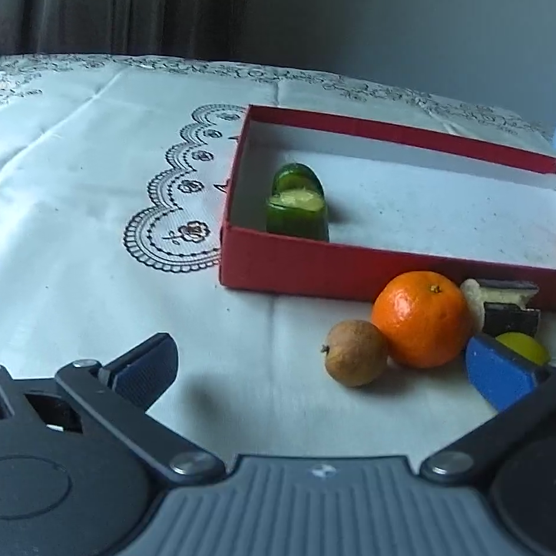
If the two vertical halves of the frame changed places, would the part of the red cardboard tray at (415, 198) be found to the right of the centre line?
No.

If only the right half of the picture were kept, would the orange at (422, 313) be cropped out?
No.

